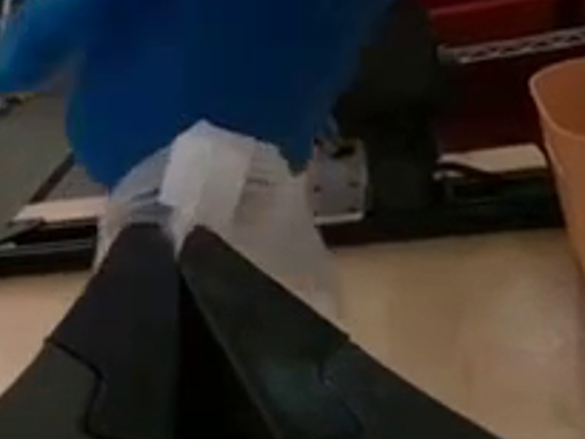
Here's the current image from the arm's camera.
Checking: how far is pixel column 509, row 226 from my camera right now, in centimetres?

Around 72.2 centimetres

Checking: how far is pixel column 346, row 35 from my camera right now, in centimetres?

Around 12.3 centimetres

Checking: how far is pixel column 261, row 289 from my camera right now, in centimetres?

Around 8.8 centimetres

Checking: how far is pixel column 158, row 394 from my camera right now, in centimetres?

Around 6.8 centimetres

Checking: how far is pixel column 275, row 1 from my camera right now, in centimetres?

Around 11.6 centimetres

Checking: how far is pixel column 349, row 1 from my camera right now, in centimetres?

Around 11.8 centimetres

